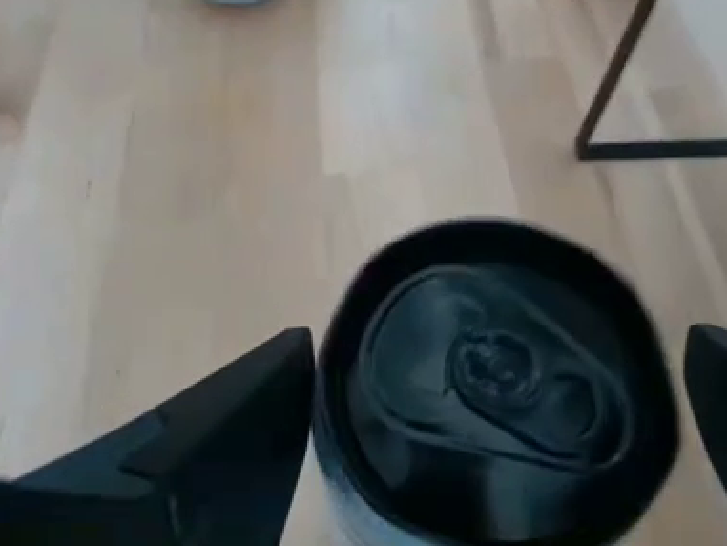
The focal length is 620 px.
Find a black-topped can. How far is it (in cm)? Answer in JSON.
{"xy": [498, 434], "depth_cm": 8.9}
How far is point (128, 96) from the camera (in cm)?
31.8
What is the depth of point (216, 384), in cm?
8.3
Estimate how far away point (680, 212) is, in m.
0.317
